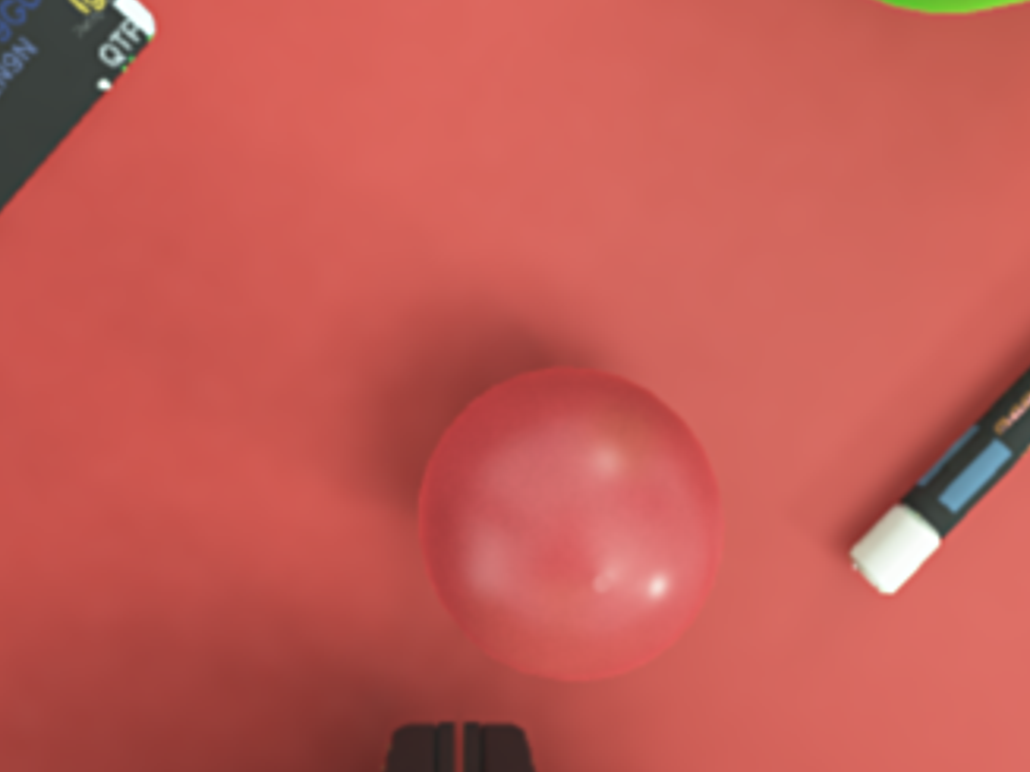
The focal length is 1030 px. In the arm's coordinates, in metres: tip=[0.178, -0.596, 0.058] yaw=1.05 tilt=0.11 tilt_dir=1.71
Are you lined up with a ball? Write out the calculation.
Ball: pixel (571, 524)
Going straight down, the gripper lands at: (439, 593)
Error right in the image ≈ 0.016 m
Error up in the image ≈ 0.015 m
Image right, in the arm's axes = (cos(yaw), sin(yaw)) = (cos(1.05), sin(1.05)) = (0.498, 0.867)
Image up, in the arm's axes = (-sin(yaw), cos(yaw)) = (-0.867, 0.498)
Move = error right × image right + error up × image up = 0.016 × (0.498, 0.867) + 0.015 × (-0.867, 0.498) = (-0.005, 0.021) m
Goal = tip + move = (0.178, -0.596) + (-0.005, 0.021) = (0.173, -0.575) m
Length of the move = √((-0.005)² + 0.021²) = 0.022 m
Lined up (within 0.02 m)? 0.022 ≥ 0.02, so no
